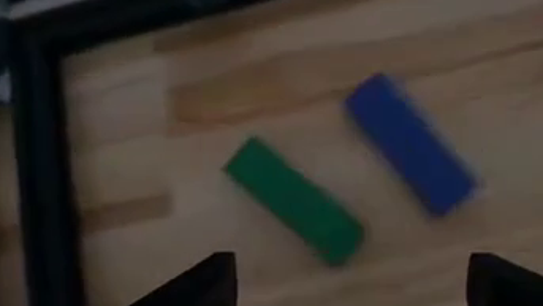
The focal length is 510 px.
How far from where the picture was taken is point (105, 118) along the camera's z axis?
298mm

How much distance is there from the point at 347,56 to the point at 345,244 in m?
0.10

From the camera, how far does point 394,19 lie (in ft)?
0.92

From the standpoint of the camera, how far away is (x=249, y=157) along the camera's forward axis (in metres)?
0.26

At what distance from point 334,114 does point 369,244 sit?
71mm

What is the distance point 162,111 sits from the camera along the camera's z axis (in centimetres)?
29.2

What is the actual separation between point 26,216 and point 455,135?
0.23 metres

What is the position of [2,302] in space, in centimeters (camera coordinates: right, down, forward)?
(-14.5, 8.1, 28.0)

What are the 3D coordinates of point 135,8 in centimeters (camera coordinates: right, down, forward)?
(-7.5, -8.0, 29.7)

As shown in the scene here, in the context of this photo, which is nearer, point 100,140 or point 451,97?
point 451,97

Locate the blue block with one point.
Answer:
(413, 143)

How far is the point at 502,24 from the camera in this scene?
0.882 feet

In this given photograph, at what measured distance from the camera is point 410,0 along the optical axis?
28.2 centimetres

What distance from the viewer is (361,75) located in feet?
0.91

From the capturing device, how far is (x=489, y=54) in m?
0.27

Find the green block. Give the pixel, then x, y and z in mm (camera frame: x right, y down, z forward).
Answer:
(296, 200), at (13, 24, 252)

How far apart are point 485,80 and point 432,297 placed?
4.53 inches

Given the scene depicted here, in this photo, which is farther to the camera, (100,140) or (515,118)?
(100,140)

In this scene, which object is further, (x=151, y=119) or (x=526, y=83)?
(x=151, y=119)
